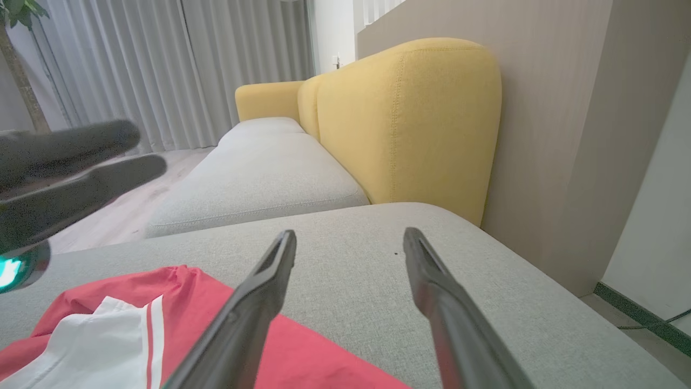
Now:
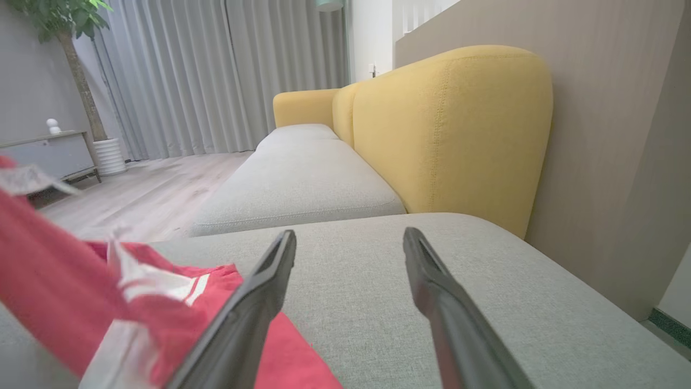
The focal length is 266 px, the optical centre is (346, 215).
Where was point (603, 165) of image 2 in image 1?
[546, 152]
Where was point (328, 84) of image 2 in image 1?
[293, 76]
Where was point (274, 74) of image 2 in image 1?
[235, 66]
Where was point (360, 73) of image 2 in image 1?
[325, 65]
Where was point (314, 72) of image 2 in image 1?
[278, 63]
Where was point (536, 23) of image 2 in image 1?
[486, 17]
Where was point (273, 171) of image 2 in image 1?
[234, 167]
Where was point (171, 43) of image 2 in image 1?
[121, 33]
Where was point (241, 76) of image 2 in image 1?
[200, 68]
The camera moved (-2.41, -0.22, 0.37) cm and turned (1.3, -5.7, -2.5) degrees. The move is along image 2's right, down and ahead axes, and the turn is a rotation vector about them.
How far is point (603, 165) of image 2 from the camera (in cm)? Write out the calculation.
Match in image 1: (546, 152)
Lens distortion: too large to triangulate
Depth: about 48.5 cm
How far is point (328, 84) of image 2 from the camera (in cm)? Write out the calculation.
Match in image 1: (293, 76)
Lens distortion: small
Without the rotation = (293, 76) rotated by (-1.3, 5.7, 2.5) degrees = (326, 84)
Parallax in x = 326 - 328 = -2 px, too small to triangulate
Depth: about 339.6 cm
